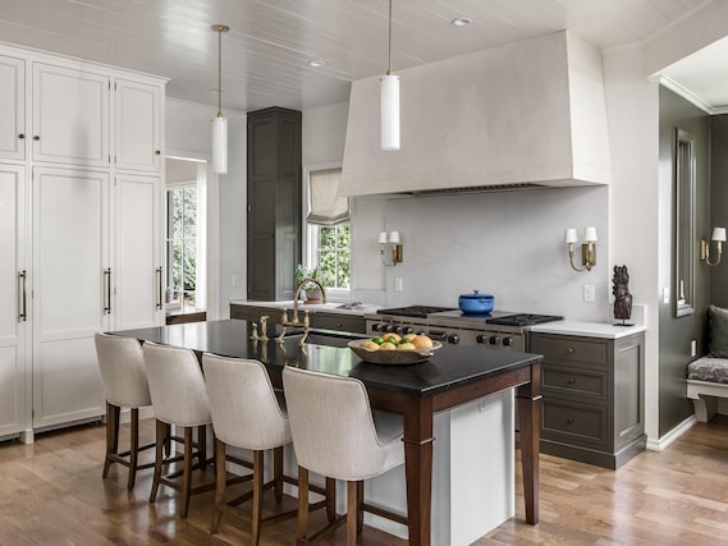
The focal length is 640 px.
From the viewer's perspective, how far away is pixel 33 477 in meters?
3.97

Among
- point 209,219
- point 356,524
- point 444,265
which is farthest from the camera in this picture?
point 209,219

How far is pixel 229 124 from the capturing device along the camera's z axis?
6.59m

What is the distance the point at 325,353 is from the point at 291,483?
72 centimetres

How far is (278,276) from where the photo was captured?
636 centimetres

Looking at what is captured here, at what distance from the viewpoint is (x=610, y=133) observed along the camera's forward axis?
178 inches

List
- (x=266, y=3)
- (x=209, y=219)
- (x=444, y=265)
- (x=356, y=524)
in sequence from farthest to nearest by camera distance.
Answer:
(x=209, y=219) > (x=444, y=265) > (x=266, y=3) > (x=356, y=524)

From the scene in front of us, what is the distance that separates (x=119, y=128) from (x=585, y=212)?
3.66m

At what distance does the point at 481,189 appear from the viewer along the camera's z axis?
493cm

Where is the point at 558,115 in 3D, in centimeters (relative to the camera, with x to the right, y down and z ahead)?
(126, -102, 414)

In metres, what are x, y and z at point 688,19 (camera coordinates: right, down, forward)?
(1.97, -1.53, 3.86)

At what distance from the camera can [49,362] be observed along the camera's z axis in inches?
191

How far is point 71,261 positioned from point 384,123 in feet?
10.0

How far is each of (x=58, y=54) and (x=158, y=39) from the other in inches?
36.2

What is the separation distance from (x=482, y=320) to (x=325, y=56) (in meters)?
2.24

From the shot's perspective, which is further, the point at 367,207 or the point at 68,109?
the point at 367,207

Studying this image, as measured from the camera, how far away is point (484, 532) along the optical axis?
307 cm

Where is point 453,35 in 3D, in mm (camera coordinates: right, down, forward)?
(590, -1565, 4224)

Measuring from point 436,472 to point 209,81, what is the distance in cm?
394

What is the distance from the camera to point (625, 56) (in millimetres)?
4439

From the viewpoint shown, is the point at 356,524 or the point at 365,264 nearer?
the point at 356,524

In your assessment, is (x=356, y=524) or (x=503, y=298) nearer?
(x=356, y=524)

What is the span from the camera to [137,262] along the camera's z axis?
534 centimetres
